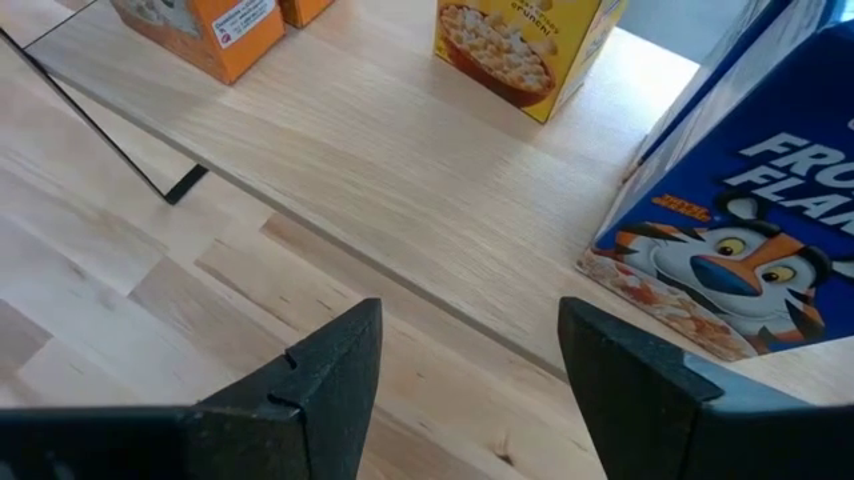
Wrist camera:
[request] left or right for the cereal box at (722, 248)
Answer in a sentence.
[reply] With the gripper as reference, the cereal box at (722, 248) sits to the right.
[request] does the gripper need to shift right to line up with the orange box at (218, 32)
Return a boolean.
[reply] false
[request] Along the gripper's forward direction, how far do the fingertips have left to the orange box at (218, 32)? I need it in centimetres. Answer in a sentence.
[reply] The along-axis distance from the fingertips to the orange box at (218, 32) works out to 10.8 centimetres.
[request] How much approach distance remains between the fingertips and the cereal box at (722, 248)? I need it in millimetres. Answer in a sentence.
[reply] To be level with the cereal box at (722, 248), the gripper must still advance 23 millimetres.
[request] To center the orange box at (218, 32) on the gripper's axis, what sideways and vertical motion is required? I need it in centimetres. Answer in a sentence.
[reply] Aligning the claw with the orange box at (218, 32) in the tool frame takes 10.4 centimetres to the left and 7.5 centimetres up.
